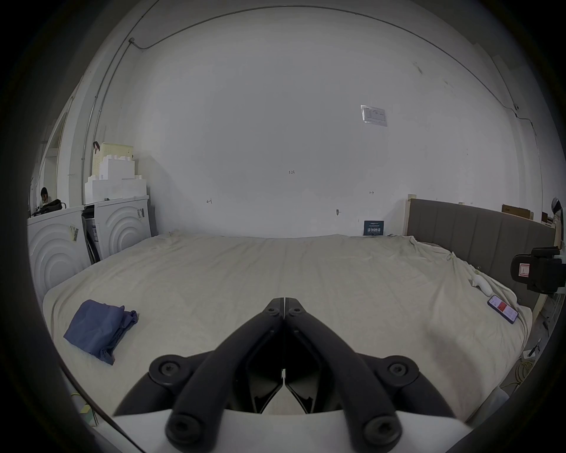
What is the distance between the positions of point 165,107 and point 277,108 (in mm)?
1107

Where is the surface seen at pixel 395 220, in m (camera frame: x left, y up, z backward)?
(-0.904, 0.055, -1.155)

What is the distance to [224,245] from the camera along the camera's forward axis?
3.131 feet

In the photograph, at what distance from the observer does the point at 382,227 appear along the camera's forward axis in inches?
46.22

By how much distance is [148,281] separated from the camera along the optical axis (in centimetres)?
47.9

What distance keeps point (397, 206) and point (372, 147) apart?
49.9cm

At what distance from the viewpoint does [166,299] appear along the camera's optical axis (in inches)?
15.94

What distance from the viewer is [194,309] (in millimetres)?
389

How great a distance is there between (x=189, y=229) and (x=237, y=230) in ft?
1.458

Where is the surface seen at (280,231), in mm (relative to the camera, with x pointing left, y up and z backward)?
(23, -33, -1226)

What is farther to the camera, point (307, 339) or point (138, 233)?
point (138, 233)

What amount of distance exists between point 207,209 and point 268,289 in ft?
3.164

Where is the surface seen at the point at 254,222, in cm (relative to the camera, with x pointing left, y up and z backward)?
(21.3, 3.7, -122.3)

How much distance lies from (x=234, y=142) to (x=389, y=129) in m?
1.221

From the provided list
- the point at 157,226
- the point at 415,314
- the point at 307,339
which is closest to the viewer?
the point at 307,339

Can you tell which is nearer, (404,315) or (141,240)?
(404,315)

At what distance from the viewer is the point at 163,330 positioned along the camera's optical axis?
11.35 inches

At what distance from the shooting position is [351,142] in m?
1.063

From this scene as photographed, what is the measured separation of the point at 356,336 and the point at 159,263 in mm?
822

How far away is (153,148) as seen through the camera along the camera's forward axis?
3.745 feet

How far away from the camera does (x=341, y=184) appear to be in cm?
113.4

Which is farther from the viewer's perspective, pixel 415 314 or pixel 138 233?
pixel 138 233

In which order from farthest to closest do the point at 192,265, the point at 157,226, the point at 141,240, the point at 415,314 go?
the point at 157,226 → the point at 141,240 → the point at 192,265 → the point at 415,314
